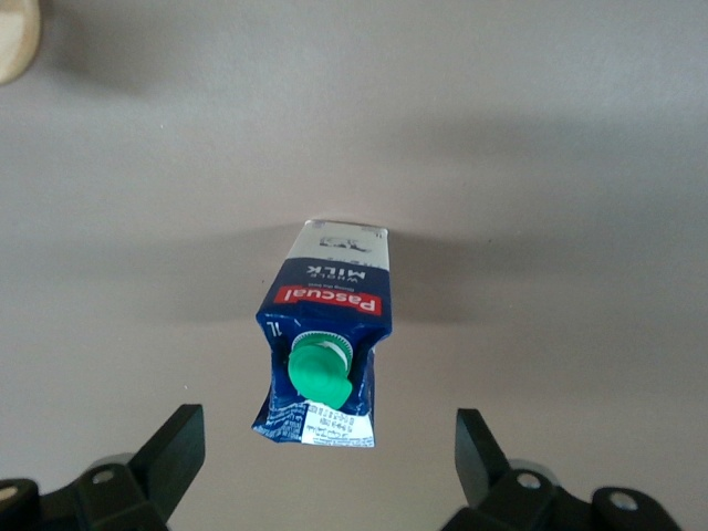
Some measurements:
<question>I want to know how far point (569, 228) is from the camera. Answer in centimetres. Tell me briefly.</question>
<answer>From the lens, point (569, 228) is about 38.9 centimetres away.</answer>
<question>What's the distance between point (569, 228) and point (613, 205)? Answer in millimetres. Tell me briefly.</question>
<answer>The straight-line distance between point (569, 228) and point (613, 205) is 42 millimetres.</answer>
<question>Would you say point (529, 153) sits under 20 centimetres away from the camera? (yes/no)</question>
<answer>no</answer>
